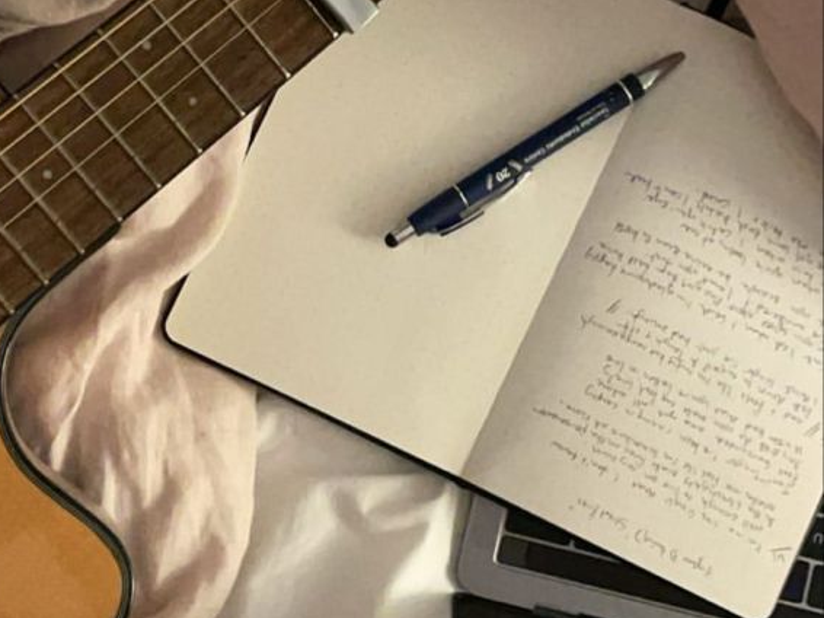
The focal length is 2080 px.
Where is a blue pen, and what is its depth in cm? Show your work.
Location: (527, 158)
Edge pixels: (390, 245), (682, 53)
Apparent span = sqrt((682 - 390)**2 + (245 - 53)**2) = 349 px
Real span ~ 13.6 cm
Distance from the camera = focal length * real span / apparent span = 2080 * 13.6 / 349 = 81.1 cm
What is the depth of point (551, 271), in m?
0.828
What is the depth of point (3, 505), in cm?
73.4
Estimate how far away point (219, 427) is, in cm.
80.9
